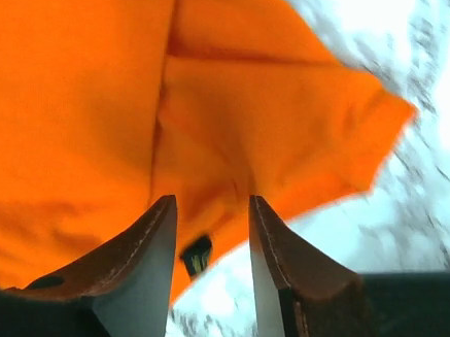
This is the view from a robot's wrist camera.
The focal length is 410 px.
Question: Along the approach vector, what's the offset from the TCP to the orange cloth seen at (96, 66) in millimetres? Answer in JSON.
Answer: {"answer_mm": 30}

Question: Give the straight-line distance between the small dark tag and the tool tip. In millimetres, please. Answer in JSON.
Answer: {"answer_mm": 42}

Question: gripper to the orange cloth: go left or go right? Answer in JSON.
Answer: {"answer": "left"}

